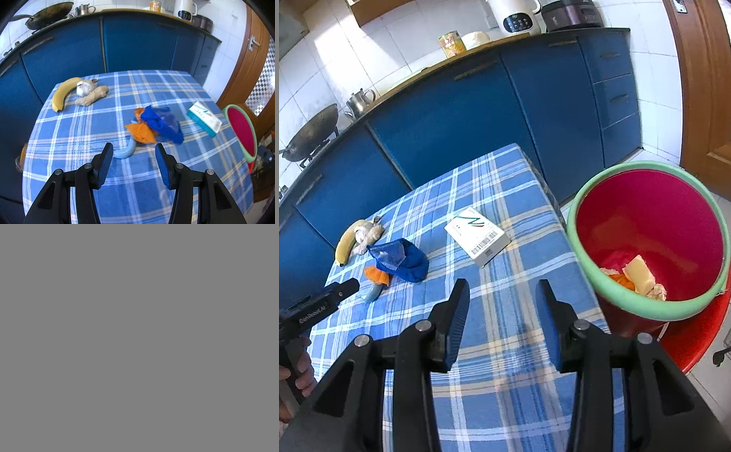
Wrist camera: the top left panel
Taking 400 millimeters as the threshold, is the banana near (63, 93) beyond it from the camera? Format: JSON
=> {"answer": false}
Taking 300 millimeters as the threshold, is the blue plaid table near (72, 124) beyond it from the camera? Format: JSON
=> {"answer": false}
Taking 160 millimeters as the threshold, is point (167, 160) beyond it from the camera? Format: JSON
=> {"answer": false}
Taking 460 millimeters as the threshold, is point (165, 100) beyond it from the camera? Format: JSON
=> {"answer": false}
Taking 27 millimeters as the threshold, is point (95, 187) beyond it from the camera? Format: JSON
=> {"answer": true}
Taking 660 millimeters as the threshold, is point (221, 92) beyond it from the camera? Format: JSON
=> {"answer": true}
